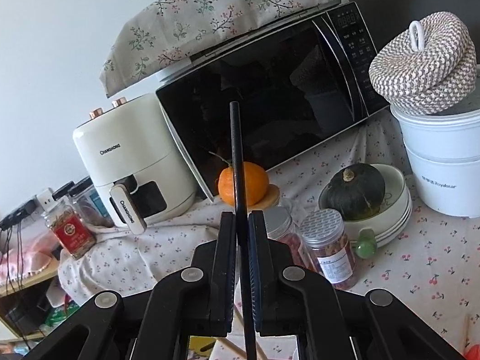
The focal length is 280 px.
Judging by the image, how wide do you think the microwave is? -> The microwave: about 0.258 m.
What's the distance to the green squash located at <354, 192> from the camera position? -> Around 0.399 m.
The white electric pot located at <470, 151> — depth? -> It's 0.277 m away.
